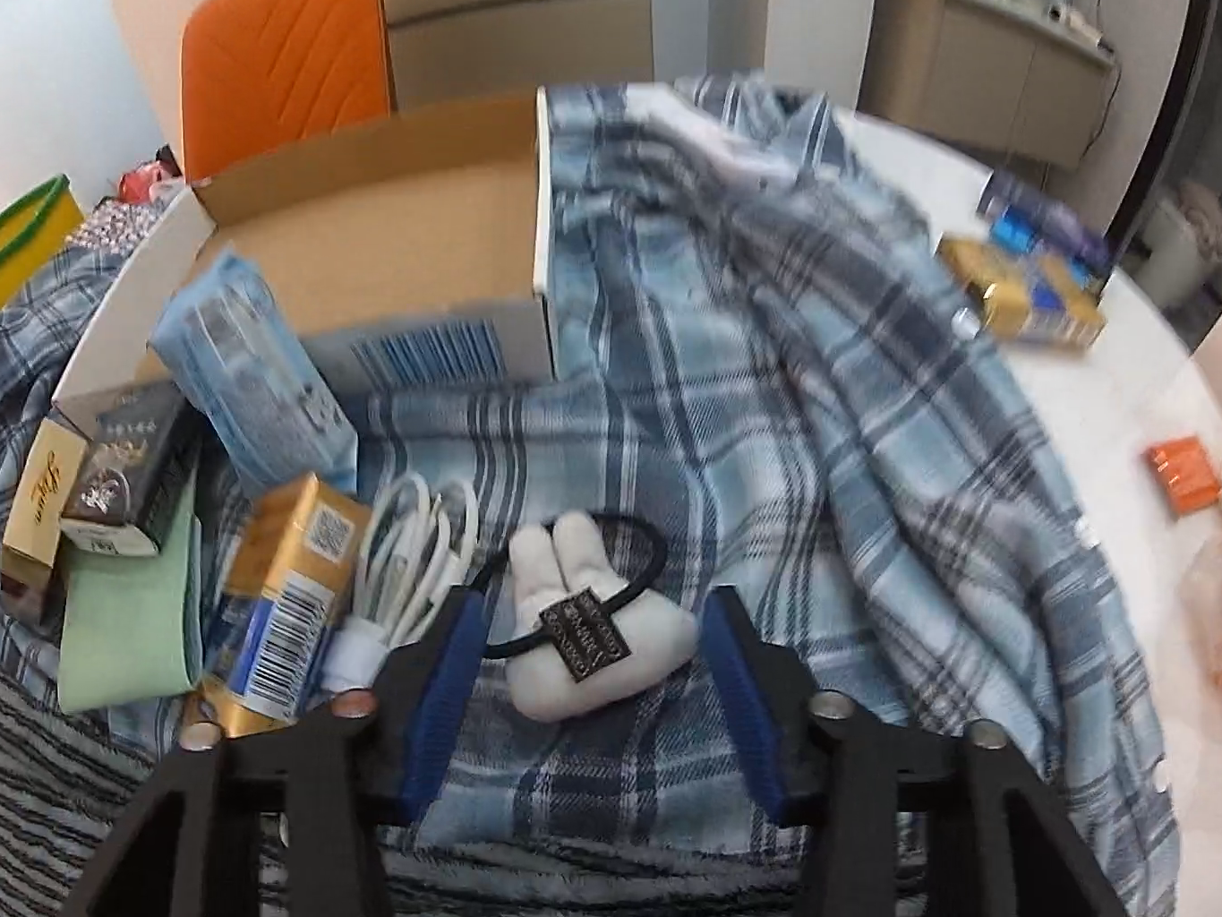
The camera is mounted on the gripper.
Question: Rotate the picture 90 degrees anticlockwise: which edge, bottom or top, is the box at column 396, row 238 now closer to?
Answer: Bottom

Question: For the box at column 396, row 238 to come late in a sideways sweep across the picture, which side should the sweep start on, left or right?
Answer: Right

